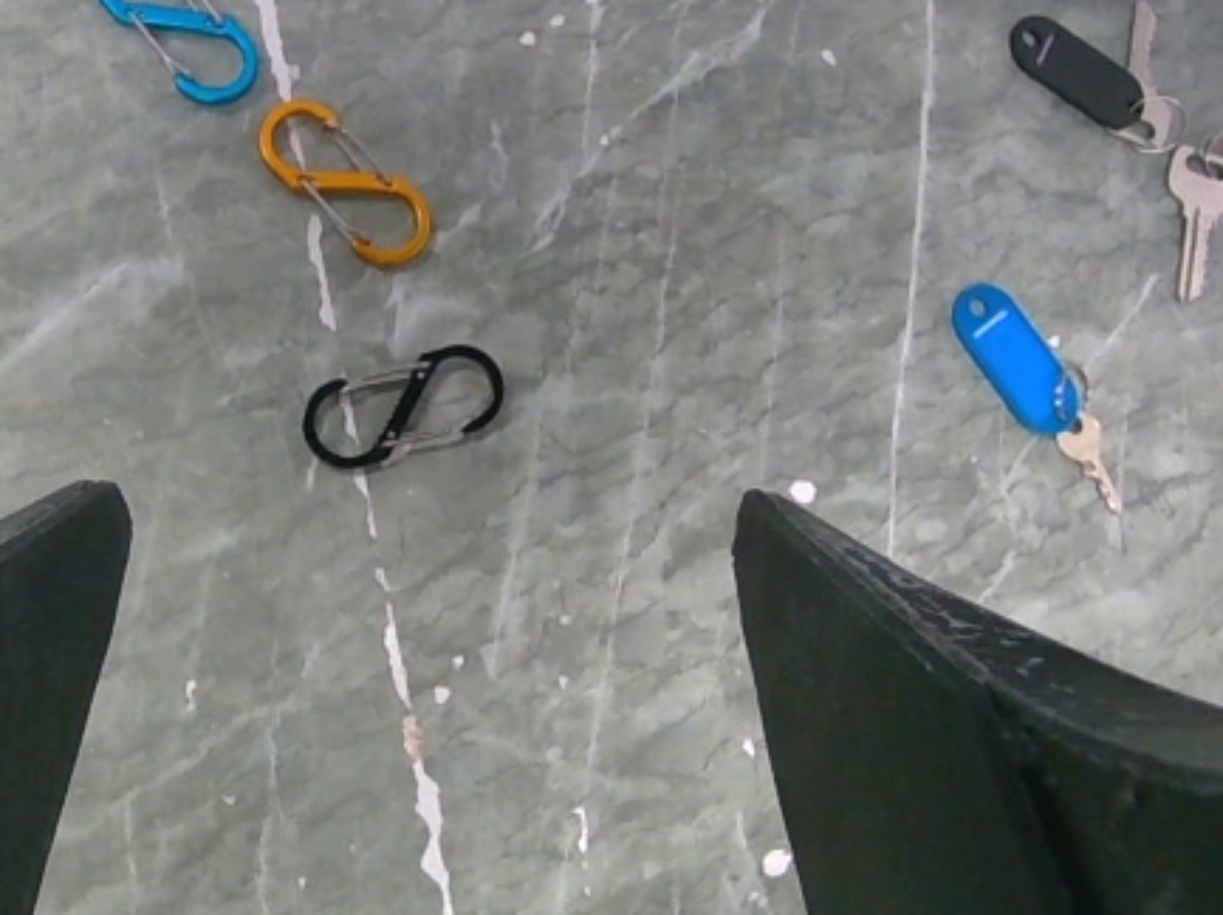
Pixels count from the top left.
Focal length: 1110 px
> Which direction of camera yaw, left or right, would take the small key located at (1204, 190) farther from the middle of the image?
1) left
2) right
1
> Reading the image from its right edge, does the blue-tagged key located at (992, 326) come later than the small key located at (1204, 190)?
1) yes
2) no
1
